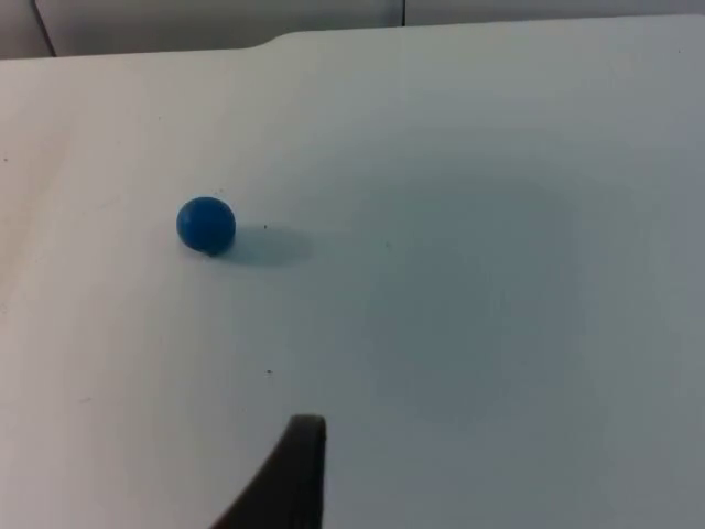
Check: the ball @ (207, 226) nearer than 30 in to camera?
Yes.
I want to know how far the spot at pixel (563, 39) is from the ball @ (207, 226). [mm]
457 mm.
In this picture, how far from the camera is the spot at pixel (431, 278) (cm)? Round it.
50 cm.
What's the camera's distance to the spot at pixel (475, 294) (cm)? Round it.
49 cm.
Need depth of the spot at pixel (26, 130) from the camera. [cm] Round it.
63 cm.
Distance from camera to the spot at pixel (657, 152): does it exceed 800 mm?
No.
